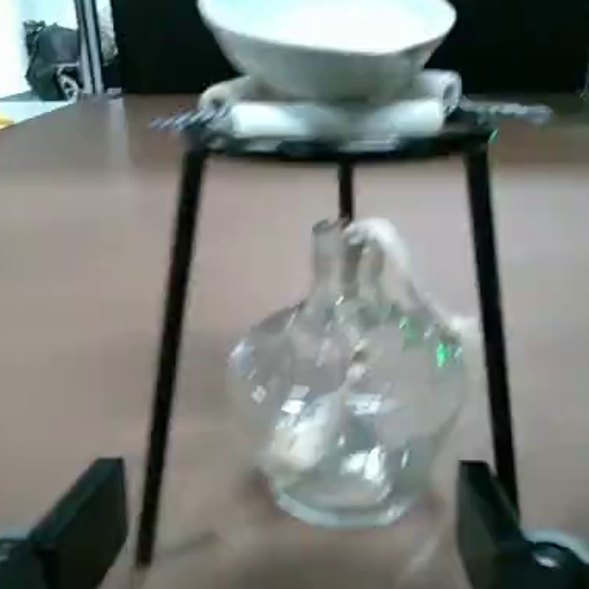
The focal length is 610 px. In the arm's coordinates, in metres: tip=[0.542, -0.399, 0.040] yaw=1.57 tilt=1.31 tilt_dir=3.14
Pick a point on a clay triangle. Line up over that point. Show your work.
Clay triangle: at (426, 114)
Where the gripper would land: (301, 587)
Offset right in the picture: about 0.032 m
Offset up in the picture: about 0.016 m
Picture right, in the arm's axes = (cos(yaw), sin(yaw)) = (cos(1.57), sin(1.57)) = (0.001, 1.000)
Picture up, in the arm's axes = (-sin(yaw), cos(yaw)) = (-1.000, 0.001)
Move = offset right * picture right + offset up * picture up = 0.032 * (0.001, 1.000) + 0.016 * (-1.000, 0.001) = (-0.016, 0.032) m
Target = tip + move = (0.542, -0.399) + (-0.016, 0.032) = (0.526, -0.367) m
Distance to move = sqrt((-0.016)^2 + 0.032^2) = 0.036 m
Lined up before the move (within 0.02 m)? 0.036 >= 0.02, so no
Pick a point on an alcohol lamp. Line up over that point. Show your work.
Alcohol lamp: at (350, 401)
Where the gripper would land: (301, 587)
Offset right in the picture: about 0.014 m
Offset up in the picture: about 0.023 m
Picture right, in the arm's axes = (cos(yaw), sin(yaw)) = (cos(1.57), sin(1.57)) = (0.001, 1.000)
Picture up, in the arm's axes = (-sin(yaw), cos(yaw)) = (-1.000, 0.001)
Move = offset right * picture right + offset up * picture up = 0.014 * (0.001, 1.000) + 0.023 * (-1.000, 0.001) = (-0.023, 0.014) m
Target = tip + move = (0.542, -0.399) + (-0.023, 0.014) = (0.519, -0.385) m
Distance to move = sqrt((-0.023)^2 + 0.014^2) = 0.027 m
Lined up before the move (within 0.02 m)? 0.027 >= 0.02, so no
